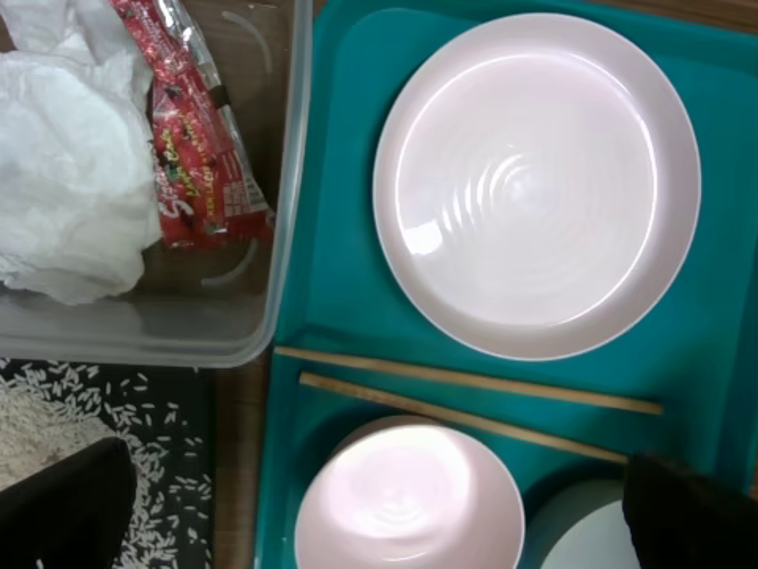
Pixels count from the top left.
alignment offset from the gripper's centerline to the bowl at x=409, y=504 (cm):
1.7 right; 18.0 down
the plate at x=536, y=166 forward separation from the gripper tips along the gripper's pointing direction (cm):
22.6
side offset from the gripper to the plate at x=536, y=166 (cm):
8.9 right
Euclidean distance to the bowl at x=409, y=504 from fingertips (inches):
9.2
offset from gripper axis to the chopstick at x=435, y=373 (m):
0.031 right; 0.106 down
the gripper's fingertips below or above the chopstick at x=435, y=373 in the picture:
below
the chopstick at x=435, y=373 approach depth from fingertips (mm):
177
